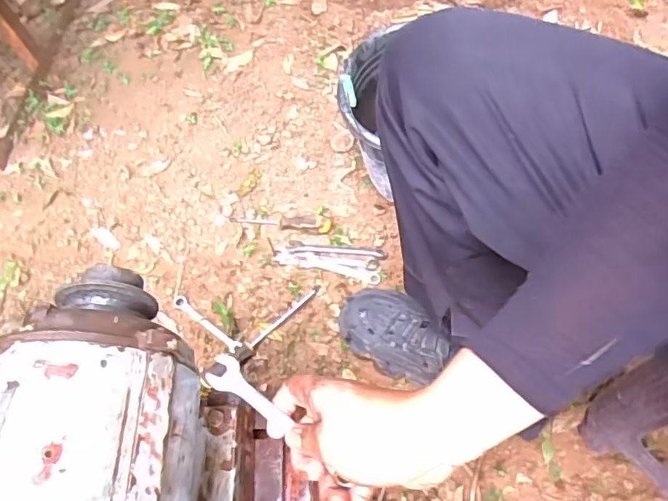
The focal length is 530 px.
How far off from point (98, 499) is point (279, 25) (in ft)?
3.615

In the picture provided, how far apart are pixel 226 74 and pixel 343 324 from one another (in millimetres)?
639

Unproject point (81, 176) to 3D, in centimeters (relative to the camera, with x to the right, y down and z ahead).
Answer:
(-48.6, -14.3, 101.7)

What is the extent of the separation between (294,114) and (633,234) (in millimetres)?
854

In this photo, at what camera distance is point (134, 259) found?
0.933m

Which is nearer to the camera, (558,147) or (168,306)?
(558,147)

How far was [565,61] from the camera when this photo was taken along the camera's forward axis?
15.97 inches

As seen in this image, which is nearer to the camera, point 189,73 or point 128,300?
point 128,300

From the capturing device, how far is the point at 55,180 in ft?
3.327

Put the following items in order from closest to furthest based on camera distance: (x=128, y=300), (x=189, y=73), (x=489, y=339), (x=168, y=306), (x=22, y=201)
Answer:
(x=489, y=339), (x=128, y=300), (x=168, y=306), (x=22, y=201), (x=189, y=73)

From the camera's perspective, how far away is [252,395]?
16.29 inches

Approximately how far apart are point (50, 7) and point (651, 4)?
1.324m

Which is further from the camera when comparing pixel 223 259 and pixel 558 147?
pixel 223 259

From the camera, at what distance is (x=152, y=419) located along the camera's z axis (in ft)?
1.024

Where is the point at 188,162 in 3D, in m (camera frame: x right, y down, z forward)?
(-0.285, -0.173, 1.032)

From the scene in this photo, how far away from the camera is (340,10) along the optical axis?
120.5 cm

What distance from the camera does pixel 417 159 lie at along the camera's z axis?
0.485 metres

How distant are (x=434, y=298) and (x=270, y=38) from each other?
2.605ft

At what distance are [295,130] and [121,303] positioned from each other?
71.6 cm

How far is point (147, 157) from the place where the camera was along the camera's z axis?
3.416 ft

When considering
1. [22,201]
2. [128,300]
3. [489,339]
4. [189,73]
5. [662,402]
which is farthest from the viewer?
[189,73]

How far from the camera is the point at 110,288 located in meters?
0.385

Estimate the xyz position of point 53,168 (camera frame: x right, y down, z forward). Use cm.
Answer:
(-54.2, -15.9, 101.9)
